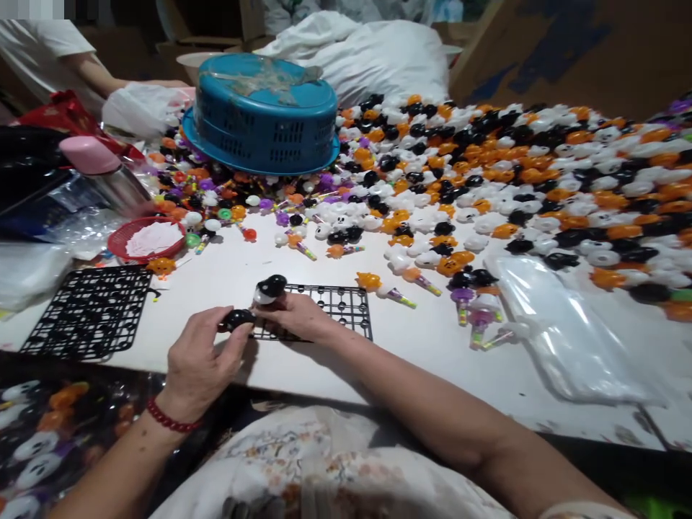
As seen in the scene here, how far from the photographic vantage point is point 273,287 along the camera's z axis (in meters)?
0.293

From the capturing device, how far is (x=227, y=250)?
44.1 centimetres

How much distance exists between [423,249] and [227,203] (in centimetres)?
44.3

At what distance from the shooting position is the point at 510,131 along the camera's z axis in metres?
0.712

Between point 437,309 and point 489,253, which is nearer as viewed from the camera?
point 437,309

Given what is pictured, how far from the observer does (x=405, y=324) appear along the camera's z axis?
16.39 inches

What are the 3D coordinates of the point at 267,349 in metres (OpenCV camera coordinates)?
(-0.123, 0.186, 0.338)

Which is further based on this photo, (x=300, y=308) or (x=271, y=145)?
(x=271, y=145)

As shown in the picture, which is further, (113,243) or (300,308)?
(113,243)

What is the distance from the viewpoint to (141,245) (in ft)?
1.267

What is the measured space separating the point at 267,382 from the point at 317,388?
0.233ft

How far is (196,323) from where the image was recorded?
0.717 feet

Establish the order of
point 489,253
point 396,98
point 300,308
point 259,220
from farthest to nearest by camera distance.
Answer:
1. point 396,98
2. point 489,253
3. point 259,220
4. point 300,308

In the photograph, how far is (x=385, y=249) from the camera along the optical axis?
52.8 centimetres

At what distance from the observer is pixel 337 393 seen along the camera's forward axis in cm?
32.4

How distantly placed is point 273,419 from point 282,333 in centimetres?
14.9

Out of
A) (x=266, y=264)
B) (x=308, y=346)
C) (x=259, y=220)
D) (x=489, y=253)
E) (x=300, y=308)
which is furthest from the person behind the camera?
(x=489, y=253)

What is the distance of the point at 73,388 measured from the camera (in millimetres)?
299

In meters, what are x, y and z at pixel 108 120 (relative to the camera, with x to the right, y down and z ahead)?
(-0.592, -0.469, 0.460)

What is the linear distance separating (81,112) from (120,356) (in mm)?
628

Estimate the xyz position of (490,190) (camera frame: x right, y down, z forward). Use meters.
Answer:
(0.370, -0.245, 0.714)

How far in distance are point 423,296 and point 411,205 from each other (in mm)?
305

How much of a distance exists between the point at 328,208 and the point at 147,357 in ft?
1.649
